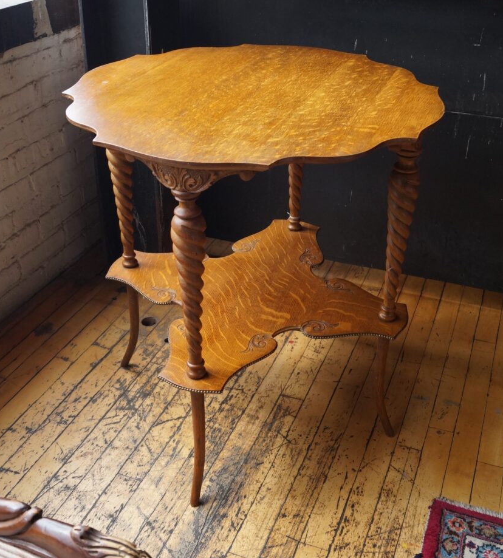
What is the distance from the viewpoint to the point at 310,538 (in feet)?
5.93

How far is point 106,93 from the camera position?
1.89 metres

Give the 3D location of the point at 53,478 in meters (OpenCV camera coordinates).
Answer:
(-0.54, 0.55, 1.97)

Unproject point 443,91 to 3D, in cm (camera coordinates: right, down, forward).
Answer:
(68, -67, 251)

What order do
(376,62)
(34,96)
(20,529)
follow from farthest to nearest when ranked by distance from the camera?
1. (34,96)
2. (376,62)
3. (20,529)

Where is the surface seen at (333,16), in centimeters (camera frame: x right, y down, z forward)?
(29, -94, 252)

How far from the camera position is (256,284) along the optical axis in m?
2.14

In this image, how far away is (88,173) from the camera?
291 cm

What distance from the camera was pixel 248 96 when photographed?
1.86m

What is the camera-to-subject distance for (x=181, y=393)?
2296 mm

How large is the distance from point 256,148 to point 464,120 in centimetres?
124

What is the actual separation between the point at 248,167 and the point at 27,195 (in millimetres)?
1318

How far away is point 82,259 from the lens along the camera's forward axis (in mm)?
2942

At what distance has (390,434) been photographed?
213 cm

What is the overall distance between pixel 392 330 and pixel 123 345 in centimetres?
99

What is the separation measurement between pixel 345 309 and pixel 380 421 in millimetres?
394

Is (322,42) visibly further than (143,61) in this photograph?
Yes

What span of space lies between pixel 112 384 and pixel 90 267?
2.43 feet

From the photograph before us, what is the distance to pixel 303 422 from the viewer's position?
7.16 ft

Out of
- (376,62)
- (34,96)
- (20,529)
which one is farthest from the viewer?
(34,96)

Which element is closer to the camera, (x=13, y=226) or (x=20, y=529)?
(x=20, y=529)

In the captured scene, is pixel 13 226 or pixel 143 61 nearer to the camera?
pixel 143 61

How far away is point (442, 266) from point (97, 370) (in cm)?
139
